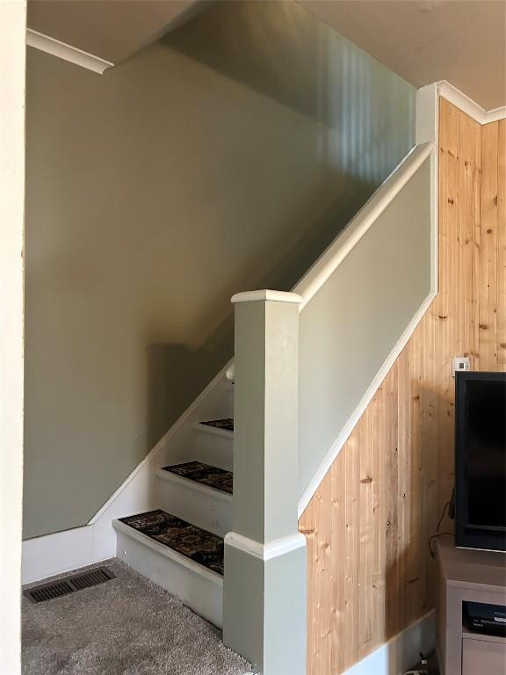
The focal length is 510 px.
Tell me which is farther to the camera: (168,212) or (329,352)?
(168,212)

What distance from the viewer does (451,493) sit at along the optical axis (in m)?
2.28

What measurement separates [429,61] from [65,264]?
5.41 ft

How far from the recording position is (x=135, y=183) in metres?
2.29

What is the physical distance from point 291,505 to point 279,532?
81 mm

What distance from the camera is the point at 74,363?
2.09 m

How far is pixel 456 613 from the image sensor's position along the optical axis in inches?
67.2

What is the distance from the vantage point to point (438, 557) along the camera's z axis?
1911 mm

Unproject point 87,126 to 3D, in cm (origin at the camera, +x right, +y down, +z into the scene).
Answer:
(-70, -89, 214)

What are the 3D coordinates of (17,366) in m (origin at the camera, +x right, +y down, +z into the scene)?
(-0.28, 0.03, 0.60)

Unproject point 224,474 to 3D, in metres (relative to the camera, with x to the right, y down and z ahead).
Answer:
(-0.12, 0.60, 2.21)

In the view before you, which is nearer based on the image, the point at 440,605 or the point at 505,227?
the point at 440,605

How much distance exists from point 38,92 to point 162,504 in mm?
1808

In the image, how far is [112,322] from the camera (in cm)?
221

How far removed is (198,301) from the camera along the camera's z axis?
255 centimetres

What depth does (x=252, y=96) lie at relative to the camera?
2855 millimetres

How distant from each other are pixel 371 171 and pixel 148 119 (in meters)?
1.86

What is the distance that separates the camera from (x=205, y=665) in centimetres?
142

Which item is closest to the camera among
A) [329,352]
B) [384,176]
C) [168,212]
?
[329,352]

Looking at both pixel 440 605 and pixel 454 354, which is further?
pixel 454 354

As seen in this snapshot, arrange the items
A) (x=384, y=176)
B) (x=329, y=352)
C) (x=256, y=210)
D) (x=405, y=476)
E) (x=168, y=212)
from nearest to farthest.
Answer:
(x=329, y=352), (x=405, y=476), (x=168, y=212), (x=256, y=210), (x=384, y=176)

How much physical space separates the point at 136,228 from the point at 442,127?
4.63 feet

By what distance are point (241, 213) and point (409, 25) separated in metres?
1.26
